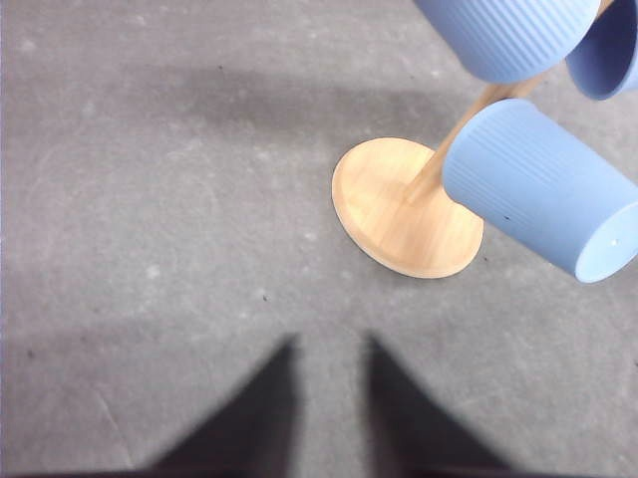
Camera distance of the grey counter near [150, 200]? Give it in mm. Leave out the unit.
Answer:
347
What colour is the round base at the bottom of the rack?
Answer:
It is a light tan wood colour.
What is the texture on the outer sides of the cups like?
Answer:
The sides are covered in fine ridges.
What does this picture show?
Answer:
Blue cups hang from a wooden stand on a grey surface, with blurred dark gripper fingers at the bottom of the view.
